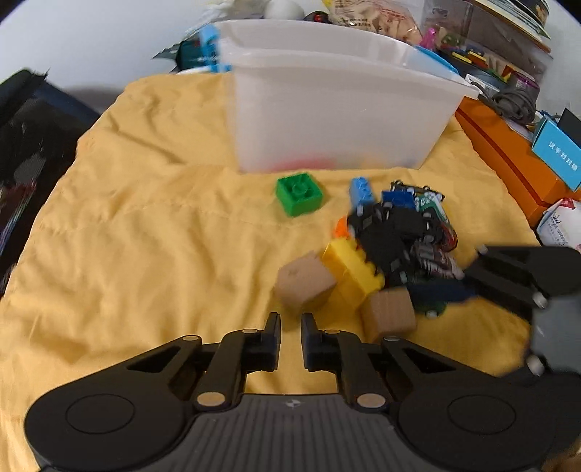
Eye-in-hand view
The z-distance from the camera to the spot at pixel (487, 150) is thirty-seven centimetres.
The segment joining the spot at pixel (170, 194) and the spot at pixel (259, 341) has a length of nineteen centimetres.
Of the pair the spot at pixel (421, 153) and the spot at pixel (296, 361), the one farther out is the spot at pixel (421, 153).
